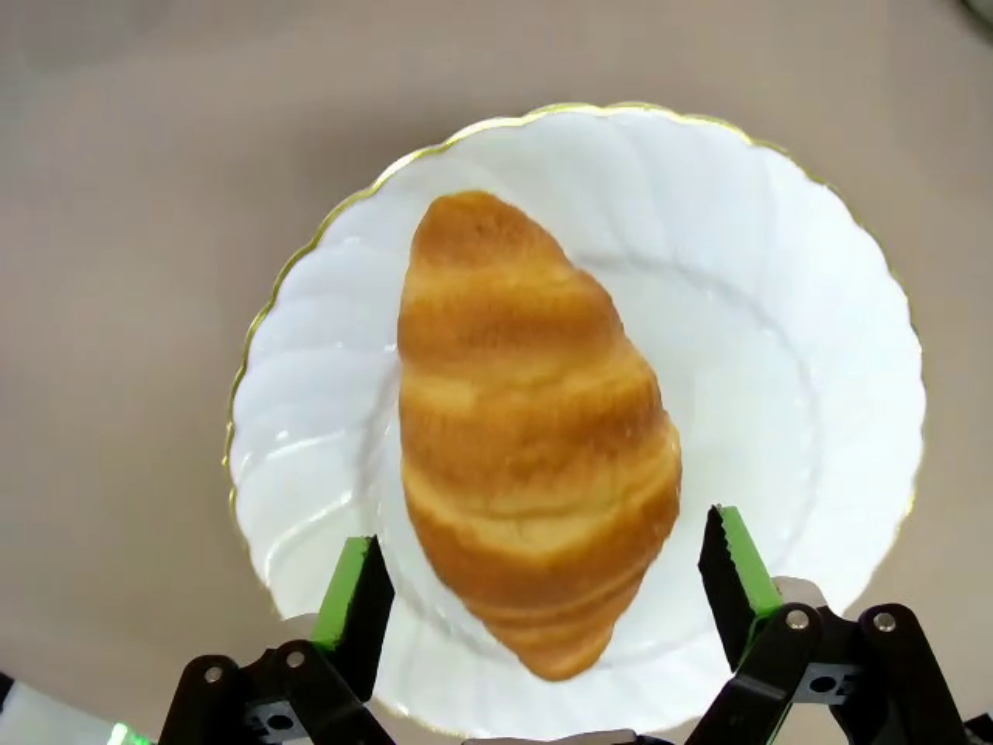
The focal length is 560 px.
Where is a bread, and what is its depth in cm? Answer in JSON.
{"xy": [529, 435], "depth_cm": 11.2}
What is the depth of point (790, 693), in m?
0.071
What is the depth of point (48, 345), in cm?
15.2
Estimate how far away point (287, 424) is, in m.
0.148
